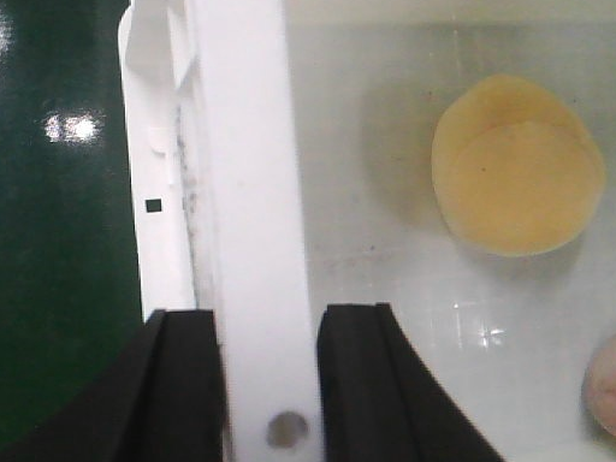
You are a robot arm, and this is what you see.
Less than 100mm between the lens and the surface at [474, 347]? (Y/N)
N
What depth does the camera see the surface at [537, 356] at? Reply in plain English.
About 359mm.
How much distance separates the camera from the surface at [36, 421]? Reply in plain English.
Roughly 289mm from the viewpoint.
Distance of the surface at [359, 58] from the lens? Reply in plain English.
Roughly 326mm from the viewpoint.
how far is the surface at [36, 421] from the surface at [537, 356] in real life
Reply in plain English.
It comes to 274mm.
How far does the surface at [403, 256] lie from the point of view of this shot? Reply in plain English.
The camera is 334mm from the surface at [403, 256].
